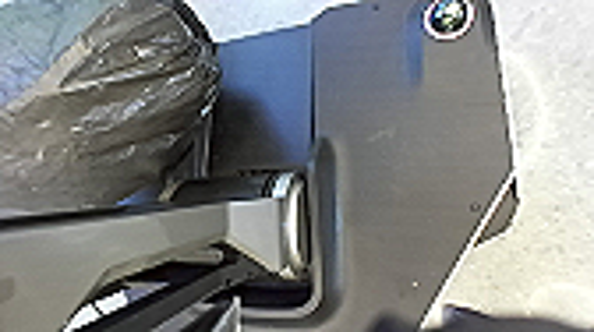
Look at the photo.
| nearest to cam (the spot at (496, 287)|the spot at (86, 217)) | The spot at (86, 217) |
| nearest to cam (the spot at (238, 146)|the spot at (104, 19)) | The spot at (104, 19) |
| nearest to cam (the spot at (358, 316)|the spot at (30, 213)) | The spot at (30, 213) |
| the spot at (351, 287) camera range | 38.1 cm |
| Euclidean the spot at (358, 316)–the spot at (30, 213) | 35.8 cm |
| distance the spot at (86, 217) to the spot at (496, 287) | 62.6 cm |
